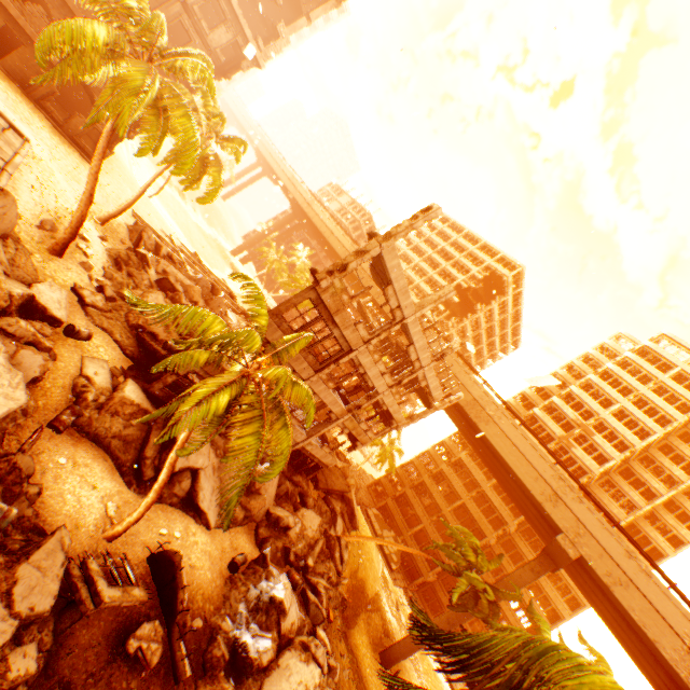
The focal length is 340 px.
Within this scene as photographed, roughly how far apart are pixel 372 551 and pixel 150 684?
29.0 m

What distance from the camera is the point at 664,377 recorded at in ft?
146

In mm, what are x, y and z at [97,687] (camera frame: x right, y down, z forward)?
(-6169, 8534, 8602)

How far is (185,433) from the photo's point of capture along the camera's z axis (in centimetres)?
1074

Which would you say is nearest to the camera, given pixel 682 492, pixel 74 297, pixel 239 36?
pixel 74 297

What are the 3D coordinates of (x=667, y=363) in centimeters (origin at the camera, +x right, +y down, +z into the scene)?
(4264, 249, 4556)

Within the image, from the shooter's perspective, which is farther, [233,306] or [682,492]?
[682,492]

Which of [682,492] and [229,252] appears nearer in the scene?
[682,492]

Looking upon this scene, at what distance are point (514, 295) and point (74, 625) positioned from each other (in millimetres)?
73020

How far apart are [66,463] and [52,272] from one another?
28.1ft

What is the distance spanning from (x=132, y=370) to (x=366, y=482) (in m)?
47.9

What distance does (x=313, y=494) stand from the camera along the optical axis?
26984mm

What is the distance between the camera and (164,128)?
1662 cm

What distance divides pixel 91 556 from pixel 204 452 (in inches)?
209

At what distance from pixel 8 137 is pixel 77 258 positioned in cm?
741

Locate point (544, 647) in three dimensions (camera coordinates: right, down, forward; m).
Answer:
(3.09, 4.67, 5.33)

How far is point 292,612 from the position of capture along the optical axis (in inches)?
600

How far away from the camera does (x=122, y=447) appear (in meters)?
13.1

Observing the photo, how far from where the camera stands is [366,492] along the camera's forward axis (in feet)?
171

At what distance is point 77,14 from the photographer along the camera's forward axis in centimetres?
2175

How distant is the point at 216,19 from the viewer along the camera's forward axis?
104 ft

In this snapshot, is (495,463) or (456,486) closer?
(495,463)

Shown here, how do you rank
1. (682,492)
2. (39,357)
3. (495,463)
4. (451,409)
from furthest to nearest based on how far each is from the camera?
(682,492) > (451,409) > (495,463) > (39,357)
